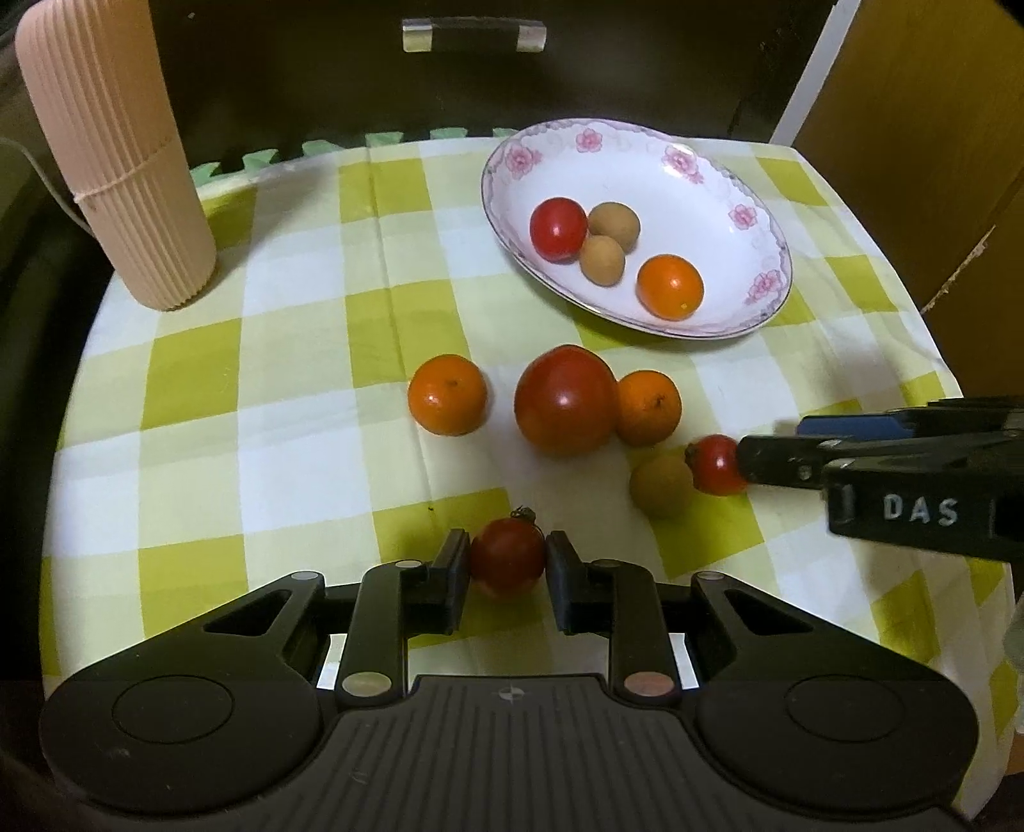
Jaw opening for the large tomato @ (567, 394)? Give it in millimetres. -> 41mm, roughly.
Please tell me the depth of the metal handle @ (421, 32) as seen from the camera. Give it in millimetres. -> 208mm from the camera.
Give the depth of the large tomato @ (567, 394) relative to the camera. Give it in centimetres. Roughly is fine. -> That's 18cm.
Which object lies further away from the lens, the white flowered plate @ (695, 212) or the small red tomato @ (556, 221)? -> The white flowered plate.
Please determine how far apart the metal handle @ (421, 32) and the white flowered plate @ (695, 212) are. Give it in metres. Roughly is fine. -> They're about 0.21m apart.
